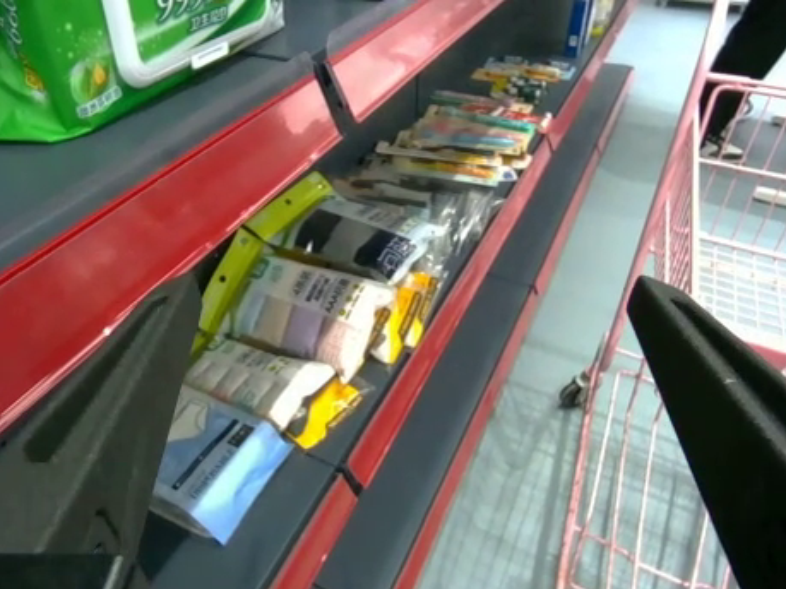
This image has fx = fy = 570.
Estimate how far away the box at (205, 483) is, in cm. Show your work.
Actual size ≈ 12.7 cm
Edges: (185, 528), (239, 410)
Size in pixels = √((239 - 185)² + (528 - 410)²) = 130 px
Distance from the camera = focal length × actual size / size in pixels = 570 × 12.7 / 130 = 55.7 cm
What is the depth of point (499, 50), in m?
1.466
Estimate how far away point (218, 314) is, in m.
0.759
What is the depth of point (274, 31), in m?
0.357
